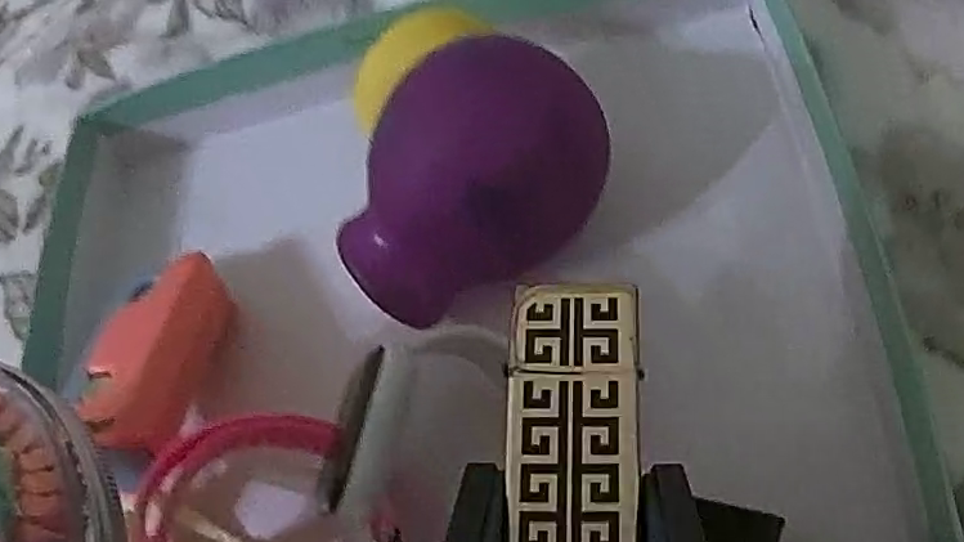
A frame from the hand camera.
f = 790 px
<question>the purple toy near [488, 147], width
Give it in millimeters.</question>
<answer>70 millimeters</answer>
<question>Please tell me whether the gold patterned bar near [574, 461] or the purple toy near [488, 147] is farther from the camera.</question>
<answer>the purple toy</answer>
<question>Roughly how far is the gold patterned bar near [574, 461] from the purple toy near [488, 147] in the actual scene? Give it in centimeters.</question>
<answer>7.7 centimeters</answer>
